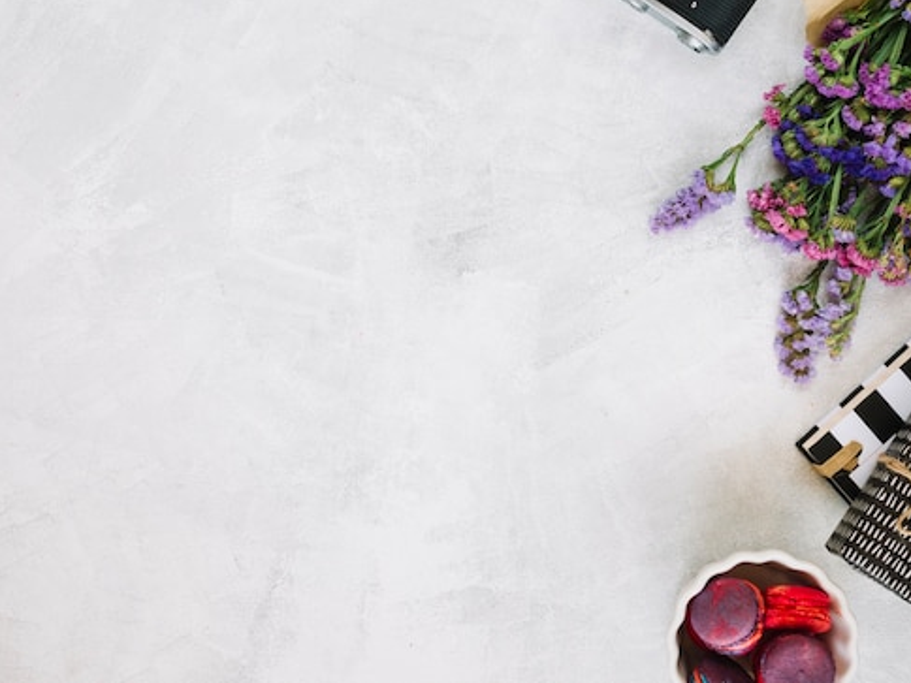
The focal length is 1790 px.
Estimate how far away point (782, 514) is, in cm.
115.5
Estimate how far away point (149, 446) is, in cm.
116.6
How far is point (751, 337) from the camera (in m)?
1.150
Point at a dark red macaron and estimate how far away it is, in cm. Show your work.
Position in the image: (727, 616)
Edges: (706, 648), (748, 582)
Size in pixels = √((748 - 706)² + (648 - 582)²) = 78 px
Real size ≈ 4.7 cm
Depth = focal length × real size / size in pixels = 1790 × 4.7 / 78 = 107.9 cm
